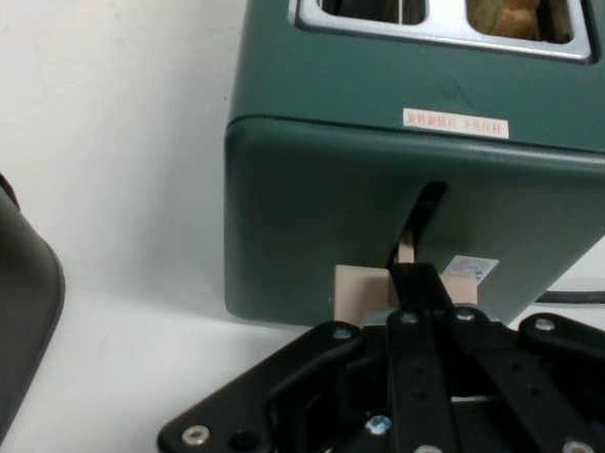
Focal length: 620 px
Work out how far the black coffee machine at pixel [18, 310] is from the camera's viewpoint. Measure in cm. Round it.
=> approximately 27 cm
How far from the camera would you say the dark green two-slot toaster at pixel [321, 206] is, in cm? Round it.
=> approximately 20 cm
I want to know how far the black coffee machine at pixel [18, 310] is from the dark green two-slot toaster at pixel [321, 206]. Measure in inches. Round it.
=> approximately 6 in
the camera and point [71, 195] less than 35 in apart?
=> yep
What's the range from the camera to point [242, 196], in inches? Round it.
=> approximately 8 in
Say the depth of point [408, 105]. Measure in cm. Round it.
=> approximately 18 cm
